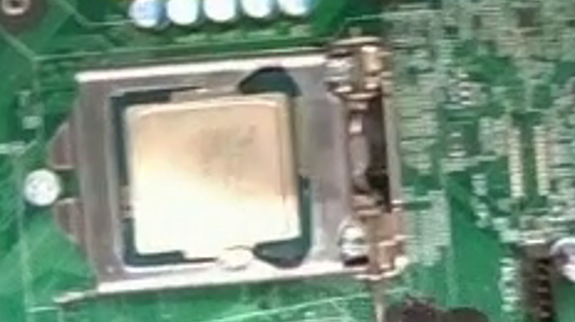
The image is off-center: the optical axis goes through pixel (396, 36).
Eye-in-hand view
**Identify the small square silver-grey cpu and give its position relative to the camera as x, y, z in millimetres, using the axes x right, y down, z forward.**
[-39, 28, 199]

